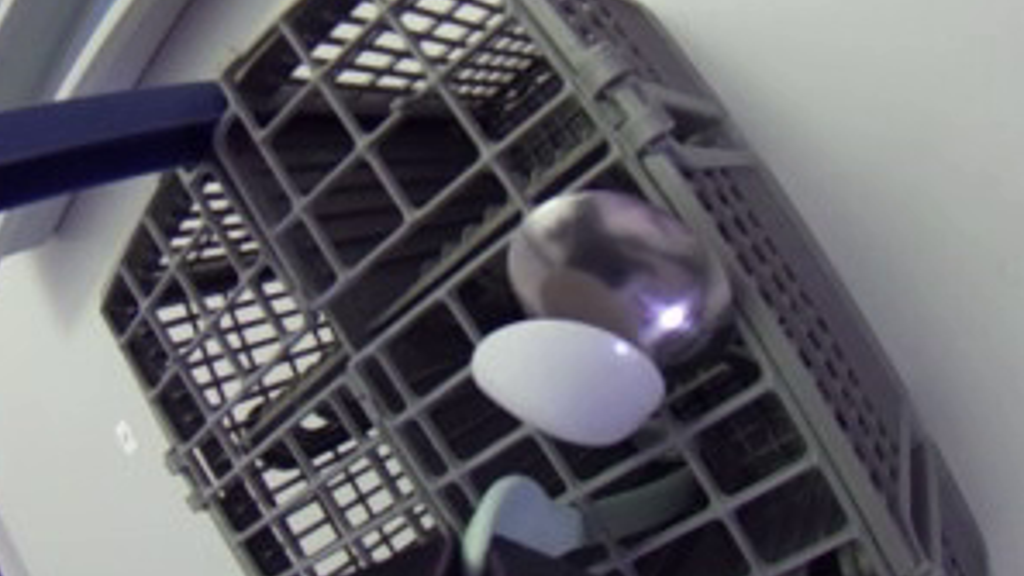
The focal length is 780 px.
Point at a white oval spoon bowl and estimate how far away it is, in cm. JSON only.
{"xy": [570, 381], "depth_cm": 10.7}
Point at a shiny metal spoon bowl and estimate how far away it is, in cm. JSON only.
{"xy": [618, 256], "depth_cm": 10.5}
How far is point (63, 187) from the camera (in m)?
0.12
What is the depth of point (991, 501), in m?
0.20
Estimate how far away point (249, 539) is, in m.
0.20
